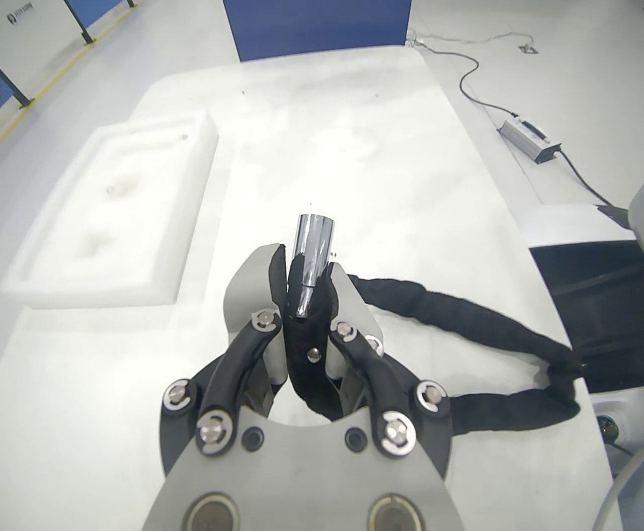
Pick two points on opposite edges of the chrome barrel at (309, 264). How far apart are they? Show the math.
Actual span ≈ 5.4 cm
Edges: (301, 318), (317, 214)
Span in the image = √((317 - 301)² + (318 - 214)²) = 105 px
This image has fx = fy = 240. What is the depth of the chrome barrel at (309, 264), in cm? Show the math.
Distance = focal length × actual span / span in the image = 240 × 5.4 / 105 = 12.3 cm
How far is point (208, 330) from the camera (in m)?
0.24
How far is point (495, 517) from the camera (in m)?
0.15
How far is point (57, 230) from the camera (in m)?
0.28
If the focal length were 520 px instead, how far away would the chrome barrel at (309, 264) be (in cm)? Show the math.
Distance = focal length × actual span / span in the image = 520 × 5.4 / 105 = 26.7 cm
